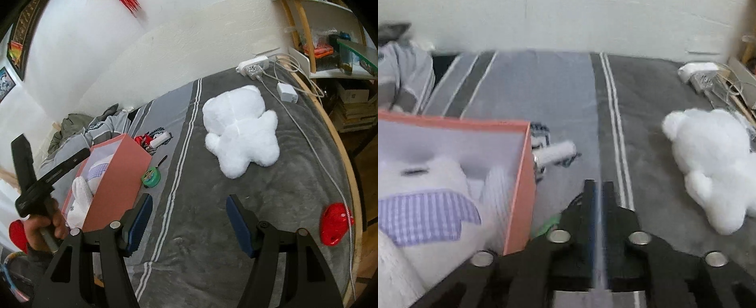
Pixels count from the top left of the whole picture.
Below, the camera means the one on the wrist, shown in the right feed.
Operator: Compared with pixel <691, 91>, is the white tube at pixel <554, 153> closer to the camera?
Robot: Yes.
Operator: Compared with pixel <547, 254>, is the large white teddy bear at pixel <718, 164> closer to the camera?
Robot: No.
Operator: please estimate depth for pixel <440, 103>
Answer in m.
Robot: Roughly 0.472 m.
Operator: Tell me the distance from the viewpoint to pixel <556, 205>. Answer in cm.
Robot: Roughly 34.7 cm.
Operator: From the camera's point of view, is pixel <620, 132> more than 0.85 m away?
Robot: No.
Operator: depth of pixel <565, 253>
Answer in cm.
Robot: Roughly 7.8 cm.
